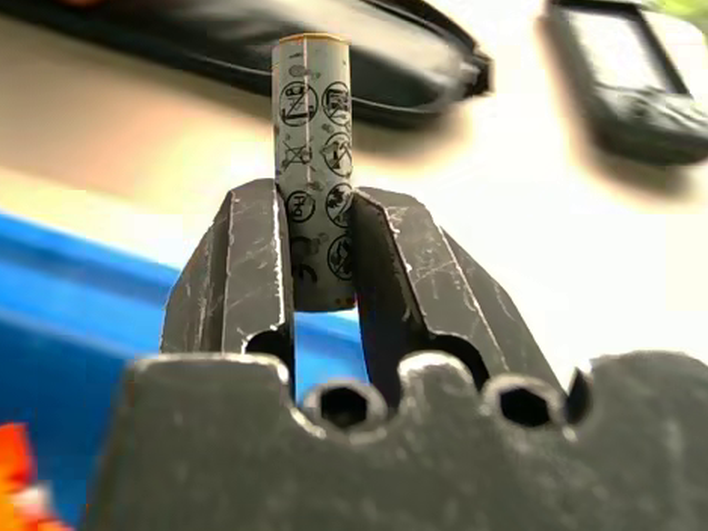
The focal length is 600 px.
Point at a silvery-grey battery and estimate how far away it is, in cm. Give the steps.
Pixel: (313, 131)
Edge pixels: (310, 33), (315, 309)
Apparent size = √((315 − 310)² + (309 − 33)²) = 276 px
Actual size ≈ 4.7 cm
Depth = focal length × actual size / apparent size = 600 × 4.7 / 276 = 10.2 cm
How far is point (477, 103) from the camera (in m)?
0.35
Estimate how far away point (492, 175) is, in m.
0.32
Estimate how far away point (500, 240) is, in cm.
29.0
